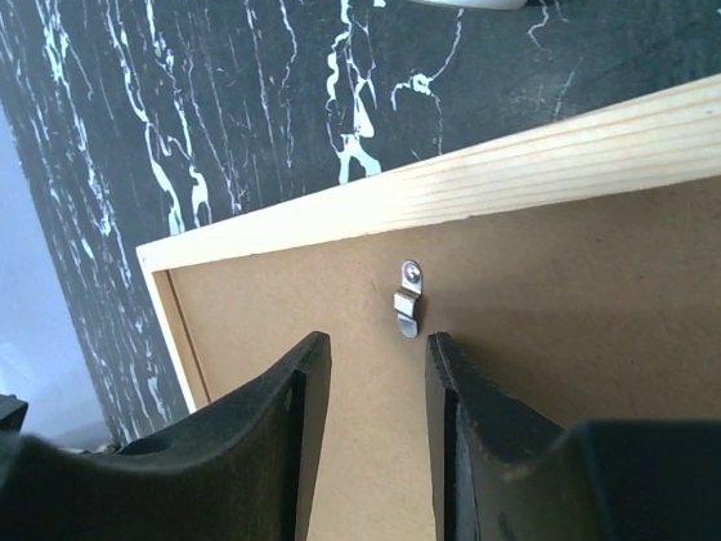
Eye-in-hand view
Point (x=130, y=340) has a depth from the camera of 46.8 cm.
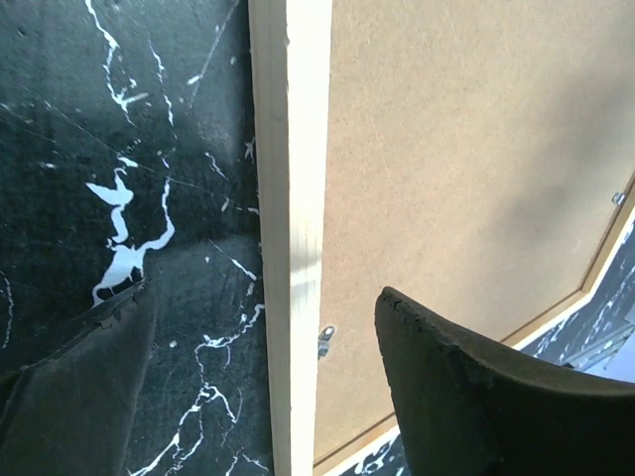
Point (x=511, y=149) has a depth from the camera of 22.6 cm.
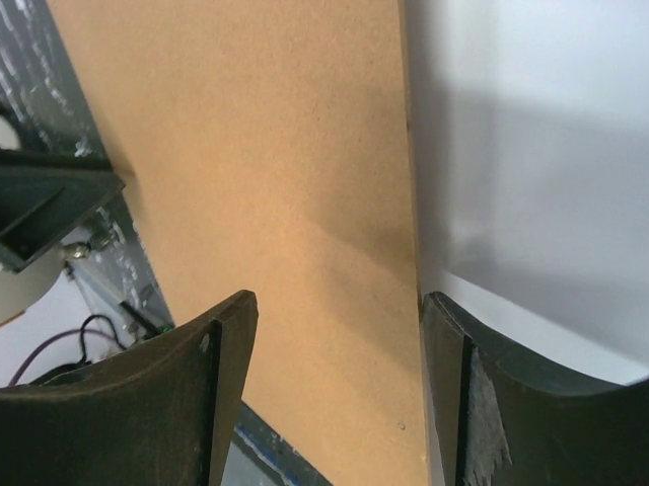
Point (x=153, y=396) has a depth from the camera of 7.7 cm.
